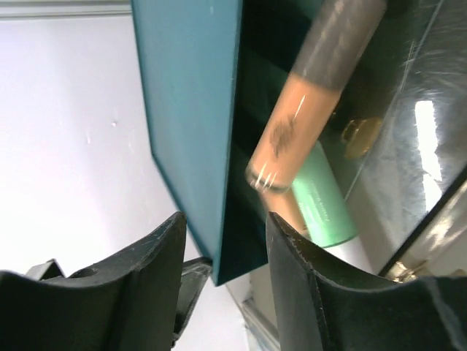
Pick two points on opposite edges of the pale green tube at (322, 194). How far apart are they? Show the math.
True size ≈ 2.9 cm
Edge pixels: (298, 205), (338, 188)
Apparent size = √((338 − 298)² + (205 − 188)²) = 43 px
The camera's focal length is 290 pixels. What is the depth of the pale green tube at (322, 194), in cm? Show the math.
Depth = focal length × true size / apparent size = 290 × 2.9 / 43 = 19.6 cm
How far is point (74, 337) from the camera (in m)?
0.05
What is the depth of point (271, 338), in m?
0.62
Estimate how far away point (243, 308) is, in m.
0.74
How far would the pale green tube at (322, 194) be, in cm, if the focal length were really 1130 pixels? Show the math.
Depth = focal length × true size / apparent size = 1130 × 2.9 / 43 = 76.2 cm
